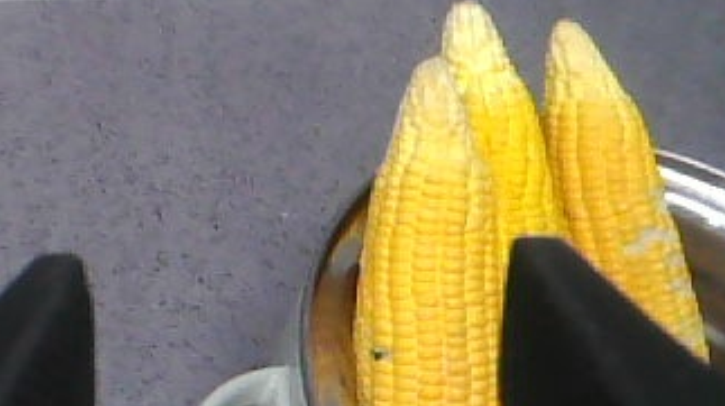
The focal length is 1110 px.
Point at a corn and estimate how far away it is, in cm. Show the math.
Pixel: (598, 142)
Endpoints: (561, 210), (660, 181)
Size in the image = sqrt((660 - 561)^2 + (210 - 181)^2) = 103 px
Real size ≈ 3.7 cm
Depth = focal length * real size / size in the image = 1110 * 3.7 / 103 = 39.9 cm
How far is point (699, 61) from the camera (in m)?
0.786
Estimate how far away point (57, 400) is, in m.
0.101
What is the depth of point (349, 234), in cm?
38.1
